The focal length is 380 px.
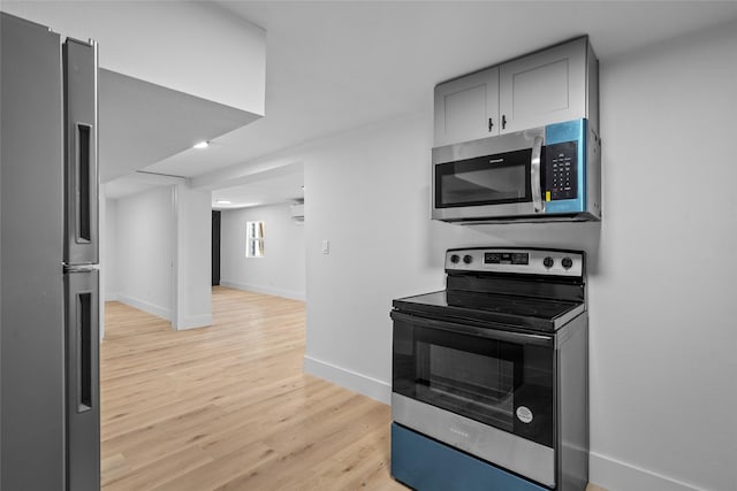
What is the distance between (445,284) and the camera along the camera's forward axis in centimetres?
253

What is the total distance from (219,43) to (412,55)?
0.90m

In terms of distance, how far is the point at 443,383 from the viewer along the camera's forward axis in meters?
1.78

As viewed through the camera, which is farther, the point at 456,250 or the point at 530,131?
the point at 456,250

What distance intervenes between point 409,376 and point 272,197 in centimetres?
630

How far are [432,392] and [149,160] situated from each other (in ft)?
8.29

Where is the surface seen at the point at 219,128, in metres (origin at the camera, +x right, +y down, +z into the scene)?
(-0.75, -0.59, 1.92)

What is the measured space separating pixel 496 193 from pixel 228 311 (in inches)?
231

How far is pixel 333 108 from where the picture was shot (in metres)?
2.64

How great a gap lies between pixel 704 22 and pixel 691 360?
1455 millimetres

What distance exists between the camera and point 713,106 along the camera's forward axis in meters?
1.64

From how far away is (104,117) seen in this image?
69.1 inches

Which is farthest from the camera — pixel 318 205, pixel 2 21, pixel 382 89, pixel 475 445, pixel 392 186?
pixel 318 205

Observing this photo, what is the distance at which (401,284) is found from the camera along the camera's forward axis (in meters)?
2.78

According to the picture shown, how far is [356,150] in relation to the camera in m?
3.07

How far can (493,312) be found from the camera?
160 centimetres

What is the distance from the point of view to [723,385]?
162cm

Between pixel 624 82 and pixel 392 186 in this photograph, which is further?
pixel 392 186

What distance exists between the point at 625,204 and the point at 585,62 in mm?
698

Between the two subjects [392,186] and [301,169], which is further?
[301,169]

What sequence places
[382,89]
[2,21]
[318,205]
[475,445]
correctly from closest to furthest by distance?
[2,21]
[475,445]
[382,89]
[318,205]

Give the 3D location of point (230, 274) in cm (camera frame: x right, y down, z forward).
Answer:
(-370, 77, 1024)

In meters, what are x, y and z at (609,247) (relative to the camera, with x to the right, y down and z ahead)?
(1.20, 0.01, 1.89)
